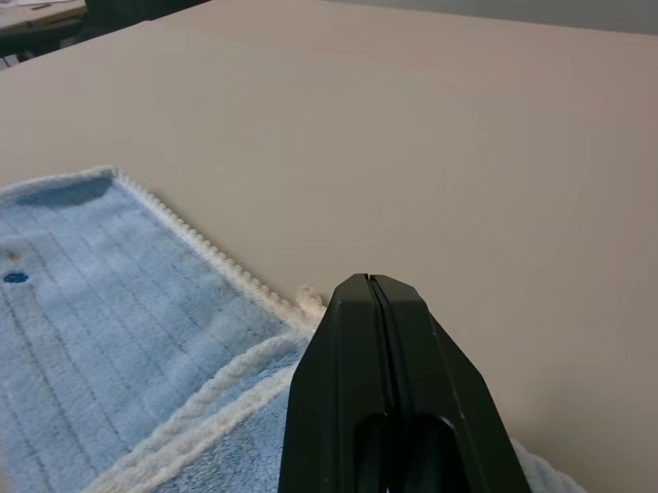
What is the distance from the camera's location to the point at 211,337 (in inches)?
6.30

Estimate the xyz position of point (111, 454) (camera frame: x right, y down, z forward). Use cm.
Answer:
(-7.0, 6.9, 13.3)

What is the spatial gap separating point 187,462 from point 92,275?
0.119 meters

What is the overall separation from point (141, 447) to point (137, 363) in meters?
0.037

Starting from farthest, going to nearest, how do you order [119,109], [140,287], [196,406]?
[119,109] > [140,287] > [196,406]

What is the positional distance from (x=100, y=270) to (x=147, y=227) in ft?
0.116

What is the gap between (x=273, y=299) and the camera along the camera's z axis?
0.565ft

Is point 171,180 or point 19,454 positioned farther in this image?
point 171,180

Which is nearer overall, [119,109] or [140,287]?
[140,287]

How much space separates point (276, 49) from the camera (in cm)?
45.1

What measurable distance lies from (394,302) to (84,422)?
131mm

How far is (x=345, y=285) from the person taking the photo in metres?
0.084

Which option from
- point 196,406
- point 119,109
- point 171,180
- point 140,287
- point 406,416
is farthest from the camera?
point 119,109

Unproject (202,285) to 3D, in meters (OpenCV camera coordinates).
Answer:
(-0.055, 0.018, 0.183)

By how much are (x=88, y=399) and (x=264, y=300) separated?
0.075 meters

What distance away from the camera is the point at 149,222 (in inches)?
9.01

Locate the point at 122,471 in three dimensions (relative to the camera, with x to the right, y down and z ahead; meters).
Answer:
(-0.064, 0.072, 0.127)

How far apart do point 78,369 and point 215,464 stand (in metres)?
0.079

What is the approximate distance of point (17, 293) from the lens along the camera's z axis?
194 mm

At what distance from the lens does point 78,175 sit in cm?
27.4

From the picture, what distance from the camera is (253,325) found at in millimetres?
162

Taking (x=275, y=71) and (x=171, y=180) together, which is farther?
(x=275, y=71)

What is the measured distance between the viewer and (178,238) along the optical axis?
0.213 m
